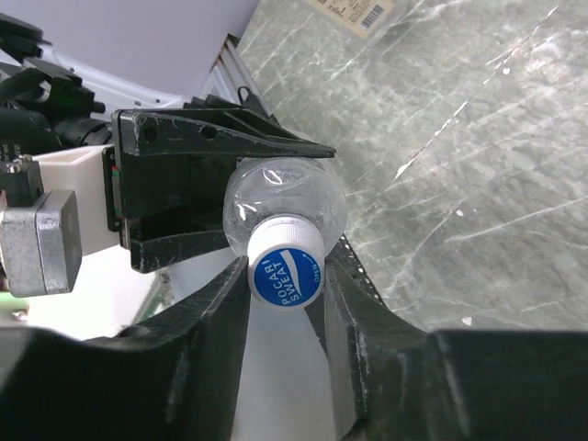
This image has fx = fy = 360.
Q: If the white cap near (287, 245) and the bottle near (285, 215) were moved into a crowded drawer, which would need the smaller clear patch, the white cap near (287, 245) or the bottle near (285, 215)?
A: the white cap
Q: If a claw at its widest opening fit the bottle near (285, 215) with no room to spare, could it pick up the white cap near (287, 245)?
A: yes
